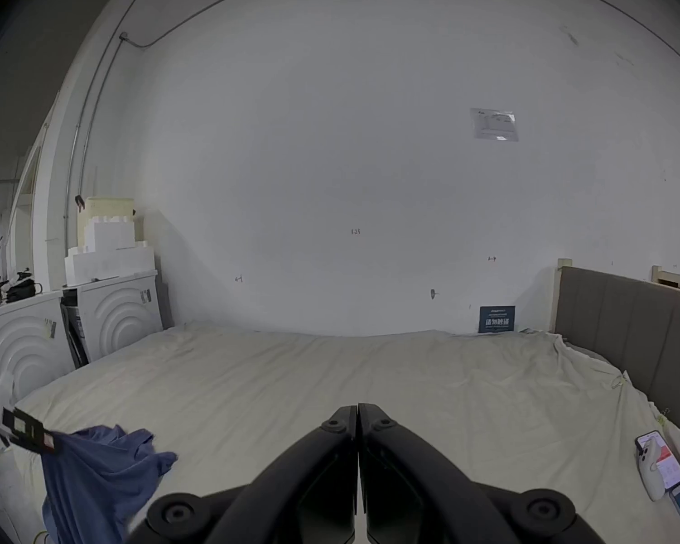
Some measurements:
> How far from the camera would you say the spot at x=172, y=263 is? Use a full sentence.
The camera sees the spot at x=172, y=263 at a depth of 145.6 centimeters.
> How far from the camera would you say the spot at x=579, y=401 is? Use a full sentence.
The camera sees the spot at x=579, y=401 at a depth of 38.6 centimeters.
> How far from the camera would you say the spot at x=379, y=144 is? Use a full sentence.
The camera sees the spot at x=379, y=144 at a depth of 108.3 centimeters.
